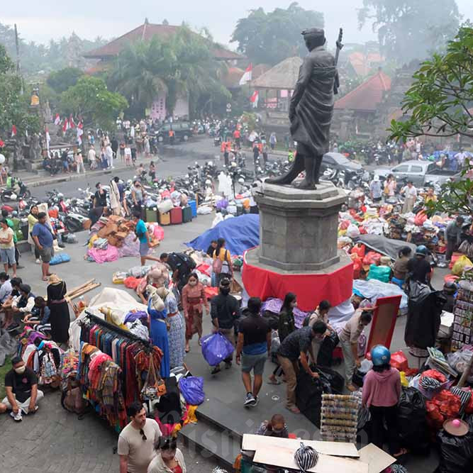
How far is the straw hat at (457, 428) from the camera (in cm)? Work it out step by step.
Edges: (442, 427), (469, 427)
True span ≈ 28.9 cm
Apparent span = 469 − 442 = 27 px
Focal length ≈ 530 px
Distance = focal length × true span ÷ apparent span = 530 × 28.9 ÷ 27 = 567.3 cm
